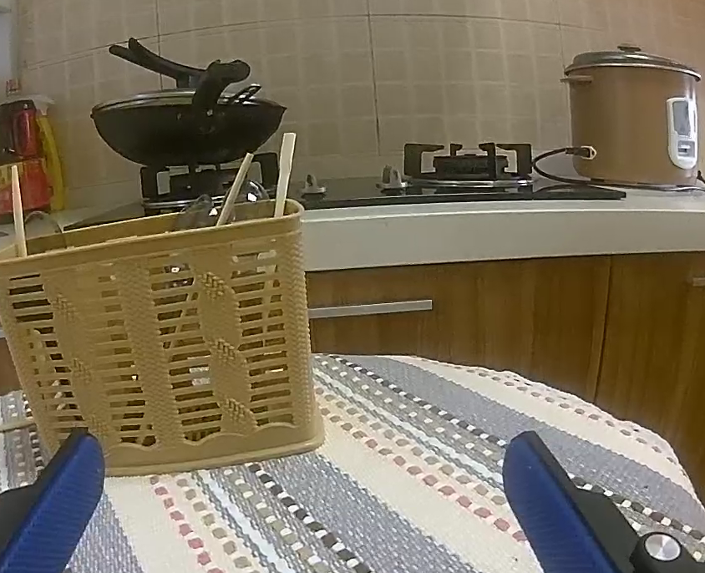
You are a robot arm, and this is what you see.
Q1. Let me know the depth of the surface at (192, 538).
(a) 23.1cm
(b) 43.9cm
A1. a

Q2. What's the range from the camera to the surface at (621, 238)?
(a) 14.9cm
(b) 52.2cm
(c) 27.9cm
(d) 7.9cm
A2. b

Q3. How far does the surface at (598, 413) lie from the point of view of this shot?
(a) 63.1cm
(b) 31.6cm
(c) 15.9cm
A3. b

